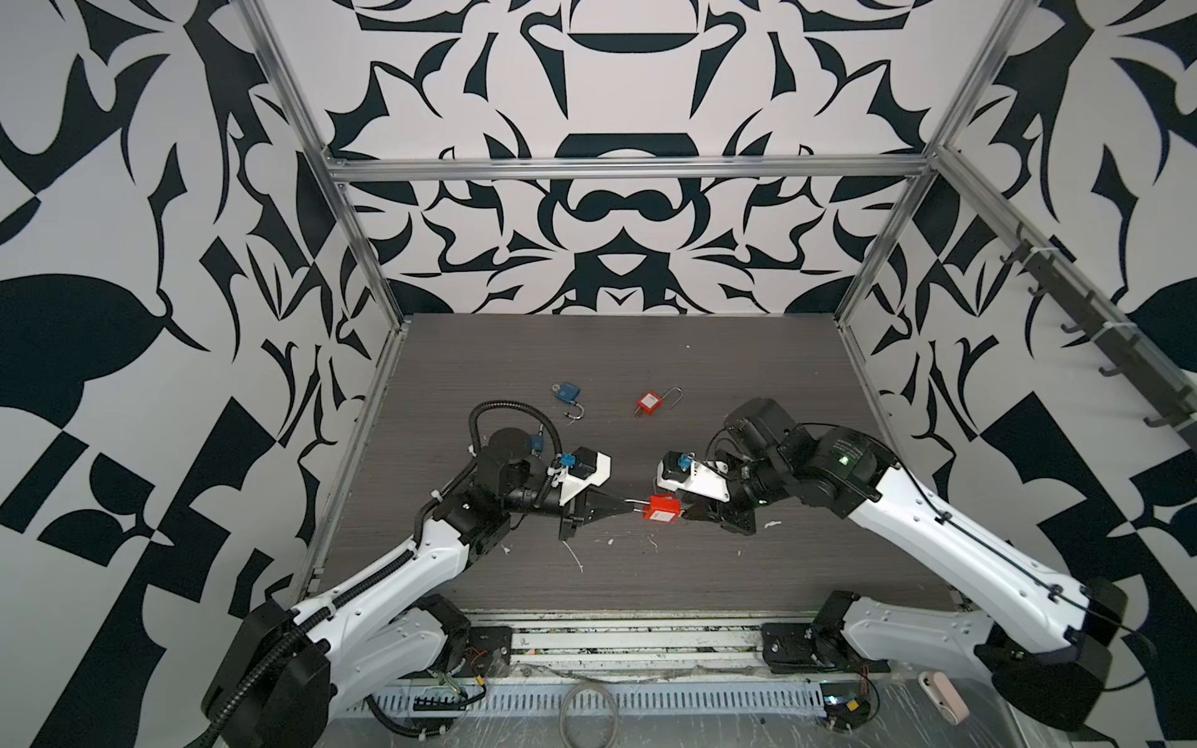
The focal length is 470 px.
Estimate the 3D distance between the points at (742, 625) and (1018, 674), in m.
0.421
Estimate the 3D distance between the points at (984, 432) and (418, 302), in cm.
127.1
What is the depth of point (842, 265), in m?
1.170
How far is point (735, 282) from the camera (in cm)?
122.8
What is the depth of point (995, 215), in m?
0.780
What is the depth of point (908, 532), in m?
0.451
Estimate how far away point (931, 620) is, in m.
0.548
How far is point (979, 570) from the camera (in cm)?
42.1
